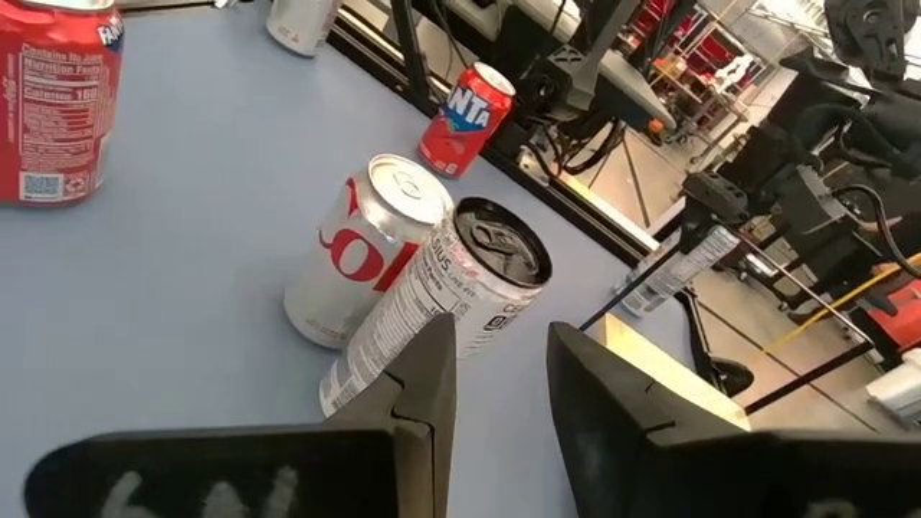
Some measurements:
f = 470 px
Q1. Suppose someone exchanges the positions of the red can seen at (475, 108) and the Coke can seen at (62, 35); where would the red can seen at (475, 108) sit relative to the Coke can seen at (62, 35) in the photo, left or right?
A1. left

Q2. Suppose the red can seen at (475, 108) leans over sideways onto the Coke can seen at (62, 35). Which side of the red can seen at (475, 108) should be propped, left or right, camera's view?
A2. left

